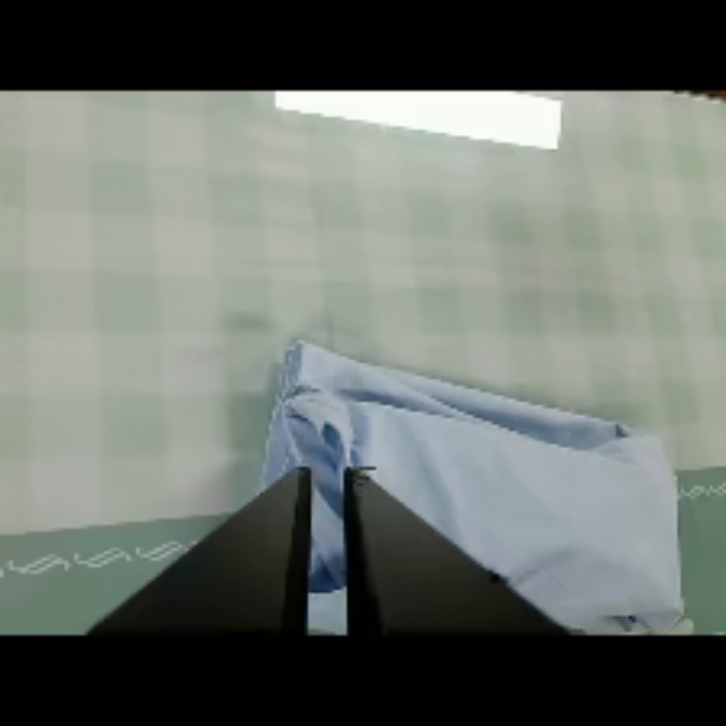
- In this photo, does point x=374, y=218 lie less than 37 in from the point the shot was taken from?
- Yes
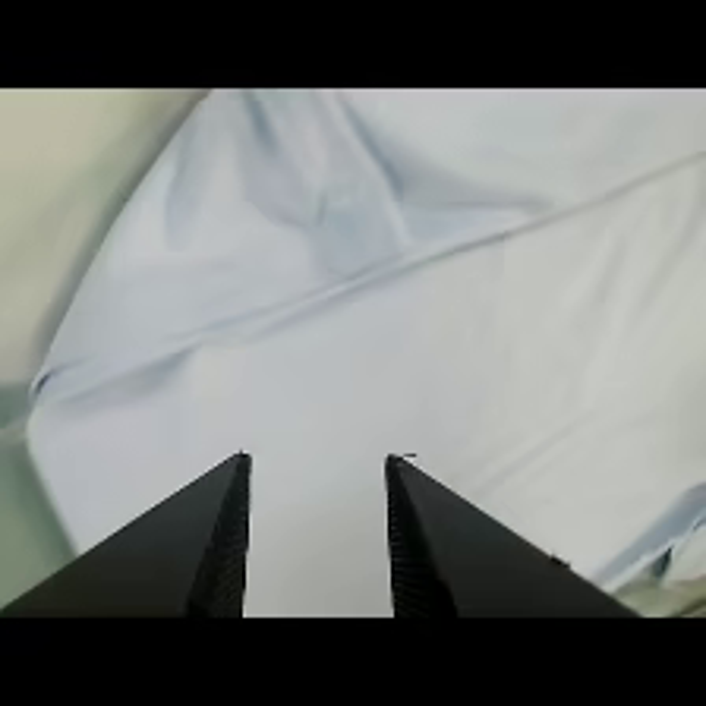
- In this photo, does point x=549, y=493 lie less than 10 in from the point the shot was taken from?
- No
